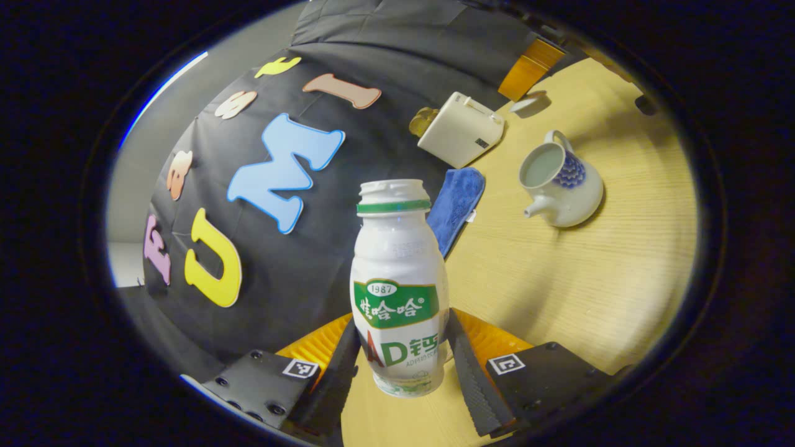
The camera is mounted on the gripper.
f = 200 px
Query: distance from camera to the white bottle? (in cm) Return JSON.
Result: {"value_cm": 8.6}
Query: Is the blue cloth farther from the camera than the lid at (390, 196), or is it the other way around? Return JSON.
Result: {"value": "blue cloth"}
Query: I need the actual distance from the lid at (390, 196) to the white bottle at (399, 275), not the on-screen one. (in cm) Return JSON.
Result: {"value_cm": 4.1}
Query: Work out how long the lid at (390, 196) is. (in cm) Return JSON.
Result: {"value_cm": 3.2}
